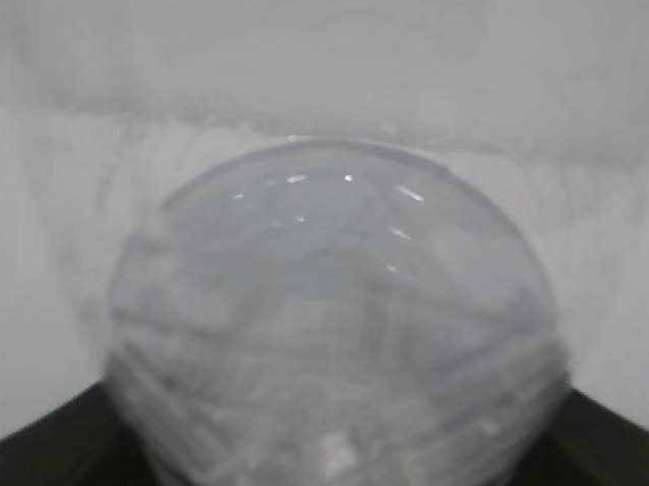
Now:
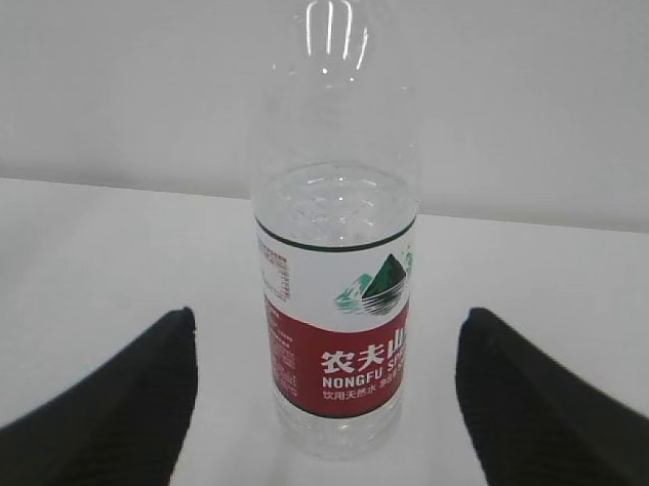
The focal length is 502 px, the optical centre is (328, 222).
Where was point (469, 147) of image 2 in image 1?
[521, 61]
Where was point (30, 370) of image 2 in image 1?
out of view
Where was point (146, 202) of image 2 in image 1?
[95, 131]
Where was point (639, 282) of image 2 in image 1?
out of view
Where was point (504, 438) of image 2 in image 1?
on the gripper
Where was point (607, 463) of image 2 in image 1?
on the gripper
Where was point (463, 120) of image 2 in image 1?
[518, 23]
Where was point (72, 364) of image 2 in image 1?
out of view
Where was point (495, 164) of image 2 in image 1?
[554, 86]
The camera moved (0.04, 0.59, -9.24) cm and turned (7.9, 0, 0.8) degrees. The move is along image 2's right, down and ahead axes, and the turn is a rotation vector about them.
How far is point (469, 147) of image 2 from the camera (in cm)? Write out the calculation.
Match in image 1: (521, 61)
Lens distortion: small
With the camera's turn undone = (521, 61) rotated by (-7.9, 0, -0.8) degrees = (513, 132)
Shift in x = 513 - 469 = 44 px
Pixels from centre = 513 - 328 = 185 px
Depth = (focal length * move right - pixels from centre * move ahead) / shift = (502 * 0.04 - 185 * (-9.24)) / 44 = (20.08 - (-1709.4)) / 44 = 1729.48 / 44 = 39.3 cm
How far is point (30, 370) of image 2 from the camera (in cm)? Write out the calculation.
Match in image 1: out of view, so can't triangulate
Depth by eye: about 28.9 cm
